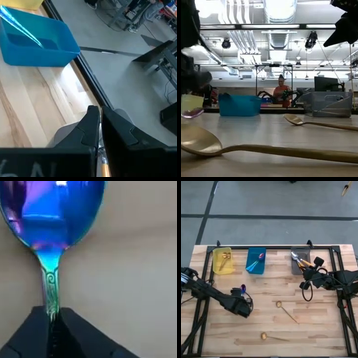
Question: How far away does the surface at column 111, row 258 sit from the point where this was shot in cm?
Answer: That's 12.5 cm.

Question: How far does the surface at column 101, row 213 lie from the point of view of this shot in cm?
Answer: The depth is 12.7 cm.

Question: If I drew a straight line from the surface at column 101, row 269 to the surface at column 154, row 252, how long would it be in cm?
Answer: About 2.3 cm apart.

Question: How much distance separates the camera from the surface at column 154, row 252 in cm?
Answer: Roughly 12.9 cm.

Question: If I'm looking through this camera, how far away is the surface at column 50, row 267 in cm?
Answer: Approximately 10.9 cm.

Question: Is the surface at column 101, row 269 less than 9 cm from the camera? True or false?
Answer: False.

Question: Work out how far the surface at column 139, row 244 is from the camera's viewpoint. In cm, please.
Answer: About 12.9 cm from the camera.

Question: Quick one: depth of the surface at column 118, row 314 in cm?
Answer: The depth is 12.2 cm.

